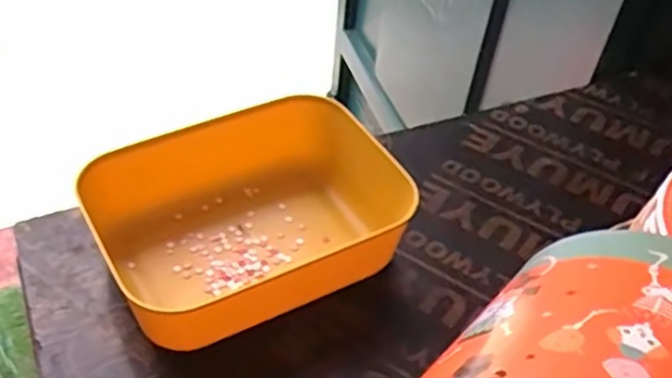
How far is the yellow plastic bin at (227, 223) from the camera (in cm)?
45.2
